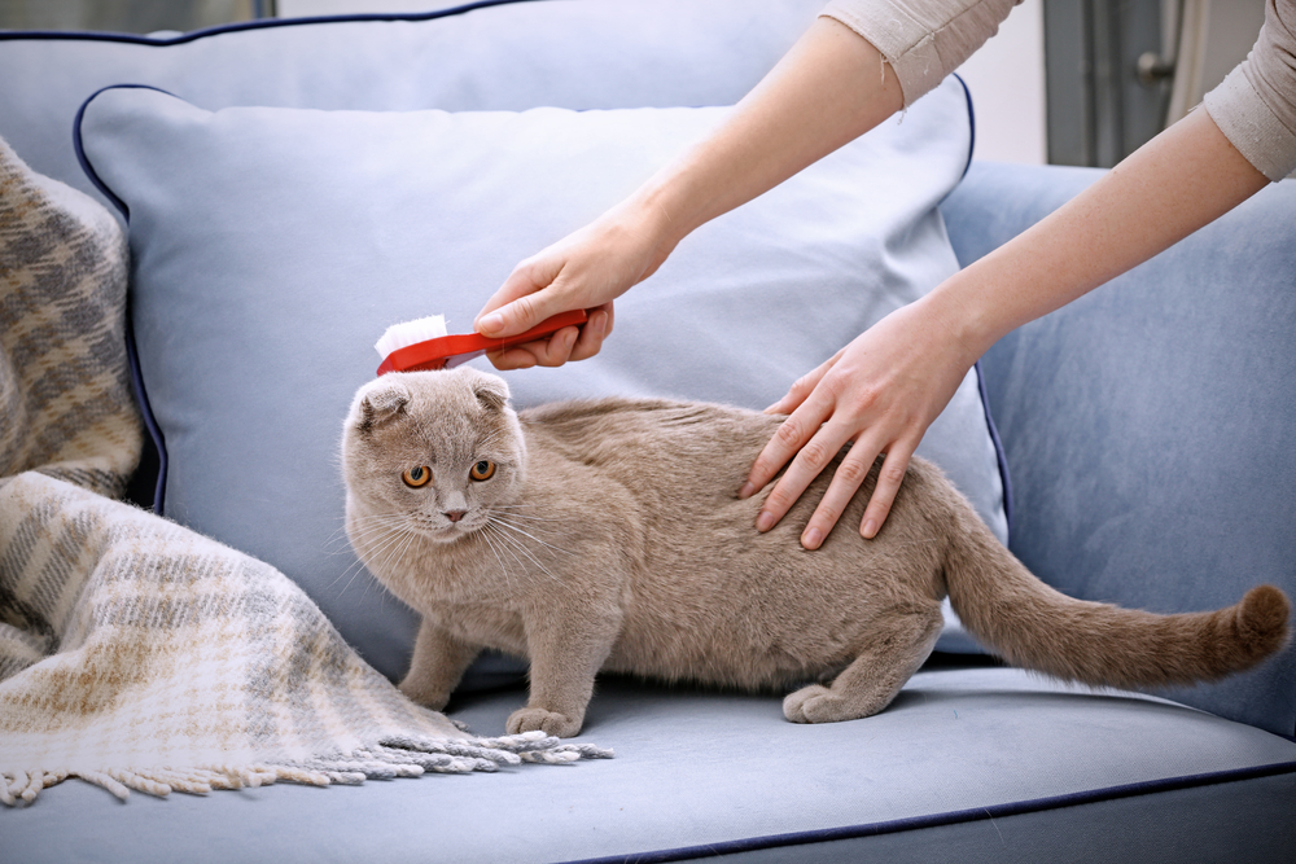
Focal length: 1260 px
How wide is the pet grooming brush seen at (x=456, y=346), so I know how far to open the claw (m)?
0.035m
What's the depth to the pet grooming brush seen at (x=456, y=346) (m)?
0.835m
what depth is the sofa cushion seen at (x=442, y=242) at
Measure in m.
0.912m
